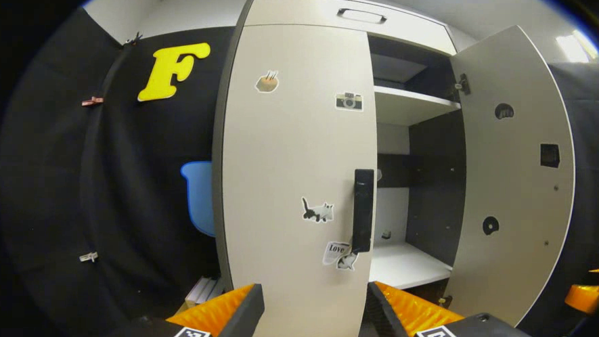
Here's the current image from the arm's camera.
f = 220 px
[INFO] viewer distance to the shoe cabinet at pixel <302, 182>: 0.332 meters
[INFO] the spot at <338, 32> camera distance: 0.352 meters
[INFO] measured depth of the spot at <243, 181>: 0.328 meters
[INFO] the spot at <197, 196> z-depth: 0.694 meters
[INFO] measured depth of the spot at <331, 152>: 0.335 meters
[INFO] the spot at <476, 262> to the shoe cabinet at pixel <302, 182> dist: 0.412 meters
